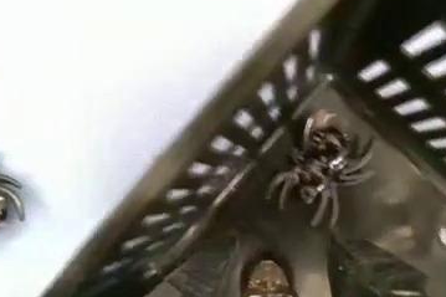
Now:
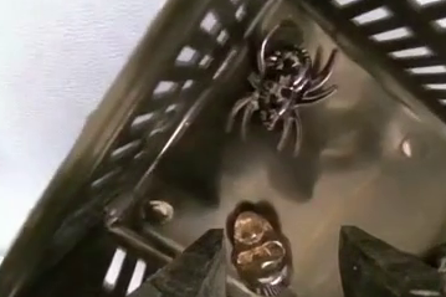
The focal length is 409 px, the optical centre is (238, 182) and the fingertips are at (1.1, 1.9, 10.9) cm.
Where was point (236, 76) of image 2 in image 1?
[280, 154]
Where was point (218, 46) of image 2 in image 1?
[269, 121]
